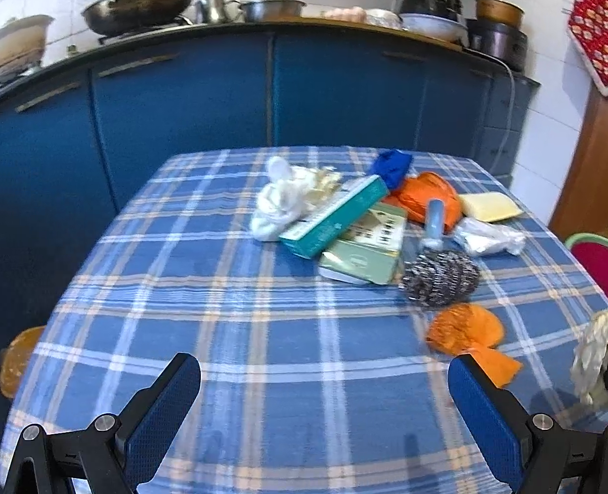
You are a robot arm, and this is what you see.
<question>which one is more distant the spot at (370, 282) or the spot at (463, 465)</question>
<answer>spot at (370, 282)</answer>
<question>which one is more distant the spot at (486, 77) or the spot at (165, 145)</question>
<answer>spot at (486, 77)</answer>
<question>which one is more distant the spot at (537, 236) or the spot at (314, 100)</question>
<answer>spot at (314, 100)</answer>
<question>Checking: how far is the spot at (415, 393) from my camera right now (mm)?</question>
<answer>162</answer>
